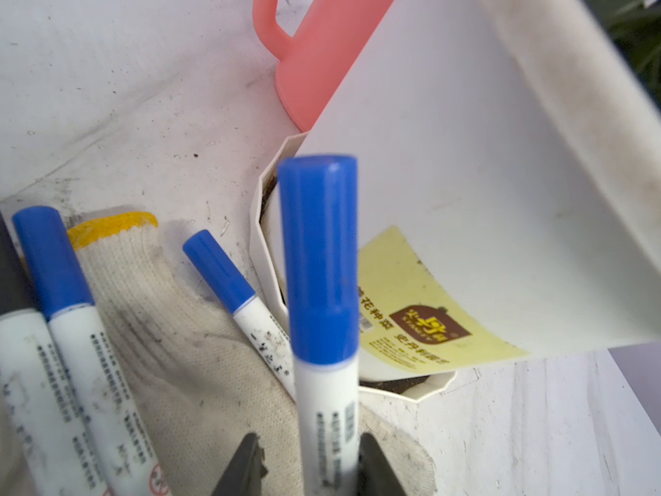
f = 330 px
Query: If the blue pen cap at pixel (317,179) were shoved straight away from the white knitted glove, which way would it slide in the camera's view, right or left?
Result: Right.
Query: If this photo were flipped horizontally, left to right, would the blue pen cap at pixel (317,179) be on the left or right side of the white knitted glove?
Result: Left.
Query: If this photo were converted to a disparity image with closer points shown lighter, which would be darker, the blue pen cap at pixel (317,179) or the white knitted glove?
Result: The white knitted glove.
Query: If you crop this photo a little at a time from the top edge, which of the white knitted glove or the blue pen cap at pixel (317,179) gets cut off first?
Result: The blue pen cap.
